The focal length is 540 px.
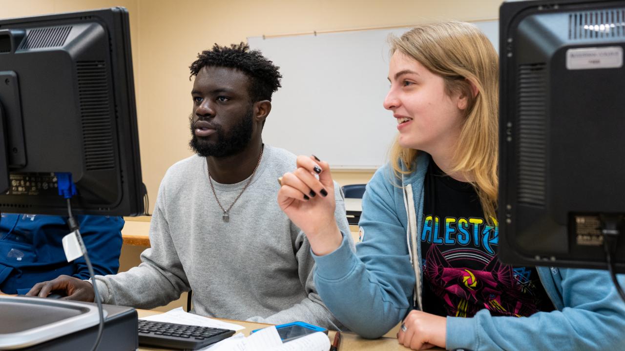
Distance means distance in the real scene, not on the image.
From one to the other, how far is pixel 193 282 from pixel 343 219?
0.47 meters

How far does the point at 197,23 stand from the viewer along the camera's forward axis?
4746mm

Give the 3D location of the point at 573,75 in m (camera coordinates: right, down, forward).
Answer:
(0.32, -0.12, 0.66)

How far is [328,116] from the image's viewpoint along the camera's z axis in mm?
4336

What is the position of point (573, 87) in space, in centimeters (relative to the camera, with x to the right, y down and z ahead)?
(32, -11, 66)

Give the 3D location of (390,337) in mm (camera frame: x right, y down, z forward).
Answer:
(164, 339, 1123)

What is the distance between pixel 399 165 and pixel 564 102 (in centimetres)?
64

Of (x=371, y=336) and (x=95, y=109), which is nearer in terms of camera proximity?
(x=95, y=109)

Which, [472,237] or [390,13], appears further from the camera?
[390,13]

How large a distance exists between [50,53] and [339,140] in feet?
11.6

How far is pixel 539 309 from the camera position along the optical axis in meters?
1.13

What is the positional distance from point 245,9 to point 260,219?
138 inches

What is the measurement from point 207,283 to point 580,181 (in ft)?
3.53

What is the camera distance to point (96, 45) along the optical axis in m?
0.83

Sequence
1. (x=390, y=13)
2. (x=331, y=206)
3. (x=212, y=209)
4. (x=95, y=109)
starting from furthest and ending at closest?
(x=390, y=13) > (x=212, y=209) > (x=331, y=206) > (x=95, y=109)

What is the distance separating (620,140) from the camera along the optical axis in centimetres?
65

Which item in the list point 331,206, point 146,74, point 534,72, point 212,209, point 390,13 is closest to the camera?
point 534,72

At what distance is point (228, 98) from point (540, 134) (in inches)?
40.9

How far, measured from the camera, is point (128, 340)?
859 mm

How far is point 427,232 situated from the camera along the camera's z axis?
47.8 inches

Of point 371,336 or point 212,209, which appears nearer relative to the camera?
point 371,336

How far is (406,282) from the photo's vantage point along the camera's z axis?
121 centimetres

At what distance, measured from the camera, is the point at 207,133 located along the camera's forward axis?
4.99 feet
